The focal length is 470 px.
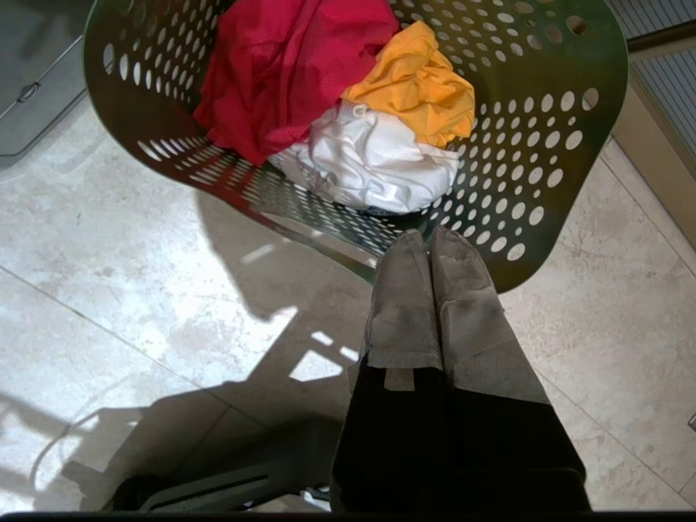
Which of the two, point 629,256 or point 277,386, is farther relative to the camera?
point 629,256

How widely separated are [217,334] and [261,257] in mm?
127

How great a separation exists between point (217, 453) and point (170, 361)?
15.2 centimetres

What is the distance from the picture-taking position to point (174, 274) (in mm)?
676

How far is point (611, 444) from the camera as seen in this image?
98.1 cm

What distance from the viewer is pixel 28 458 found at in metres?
0.655

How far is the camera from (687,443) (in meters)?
1.021

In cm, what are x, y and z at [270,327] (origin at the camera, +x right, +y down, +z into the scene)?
(-11.2, 9.7, 69.4)

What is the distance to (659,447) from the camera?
1011mm

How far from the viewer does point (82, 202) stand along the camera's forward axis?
2.159 feet

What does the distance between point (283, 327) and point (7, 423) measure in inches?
14.83

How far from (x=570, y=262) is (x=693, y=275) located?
0.341m

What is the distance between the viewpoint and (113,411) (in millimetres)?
668

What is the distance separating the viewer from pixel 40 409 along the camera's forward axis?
2.153 feet

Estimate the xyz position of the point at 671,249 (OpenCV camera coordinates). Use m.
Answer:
(0.724, -0.025, 0.978)

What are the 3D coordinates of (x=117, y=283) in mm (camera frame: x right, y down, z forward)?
(-315, 31, 667)

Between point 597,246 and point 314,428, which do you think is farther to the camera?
point 597,246

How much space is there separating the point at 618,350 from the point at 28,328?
106.8 centimetres

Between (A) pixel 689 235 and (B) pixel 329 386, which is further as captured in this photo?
(A) pixel 689 235

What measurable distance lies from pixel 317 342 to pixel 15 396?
40.3 cm

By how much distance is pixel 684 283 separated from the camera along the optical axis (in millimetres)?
991
